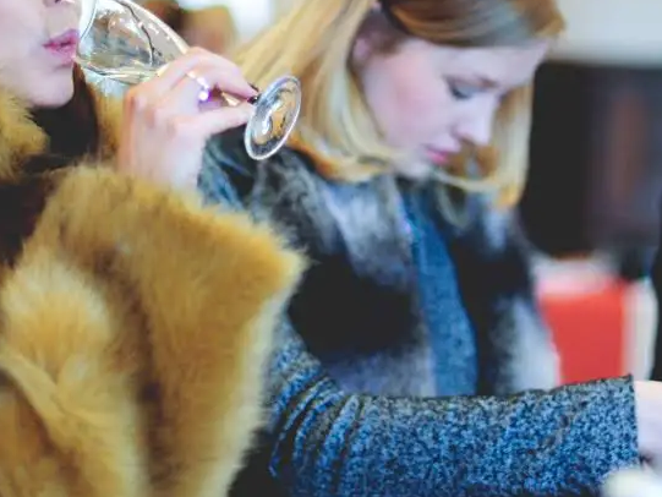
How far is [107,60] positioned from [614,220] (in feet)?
17.8

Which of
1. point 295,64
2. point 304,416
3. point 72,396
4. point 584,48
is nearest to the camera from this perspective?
point 72,396

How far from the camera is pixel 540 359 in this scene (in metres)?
2.17

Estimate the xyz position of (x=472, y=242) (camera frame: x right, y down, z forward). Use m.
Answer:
(0.19, -0.01, 2.14)

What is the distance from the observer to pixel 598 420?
155 cm

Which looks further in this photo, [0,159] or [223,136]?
[223,136]

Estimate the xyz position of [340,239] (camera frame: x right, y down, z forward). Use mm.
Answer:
(12, -11, 1904)

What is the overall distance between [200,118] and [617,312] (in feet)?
10.9

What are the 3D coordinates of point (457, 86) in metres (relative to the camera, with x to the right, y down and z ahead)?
(0.15, -0.20, 1.98)

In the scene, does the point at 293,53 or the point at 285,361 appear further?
the point at 293,53

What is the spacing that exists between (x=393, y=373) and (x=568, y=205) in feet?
17.0

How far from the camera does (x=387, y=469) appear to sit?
1612mm

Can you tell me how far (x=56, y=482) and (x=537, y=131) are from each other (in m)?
5.67

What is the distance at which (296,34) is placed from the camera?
197 cm

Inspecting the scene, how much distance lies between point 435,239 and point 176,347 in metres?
0.84

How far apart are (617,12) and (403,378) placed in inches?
214

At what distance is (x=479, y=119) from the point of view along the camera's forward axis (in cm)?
202

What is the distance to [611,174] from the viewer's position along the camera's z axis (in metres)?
6.95

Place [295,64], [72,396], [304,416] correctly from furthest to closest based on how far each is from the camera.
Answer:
[295,64]
[304,416]
[72,396]

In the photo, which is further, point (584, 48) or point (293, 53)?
point (584, 48)

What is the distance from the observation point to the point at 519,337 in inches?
84.5

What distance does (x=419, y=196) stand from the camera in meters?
2.10

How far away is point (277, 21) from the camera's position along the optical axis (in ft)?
6.86
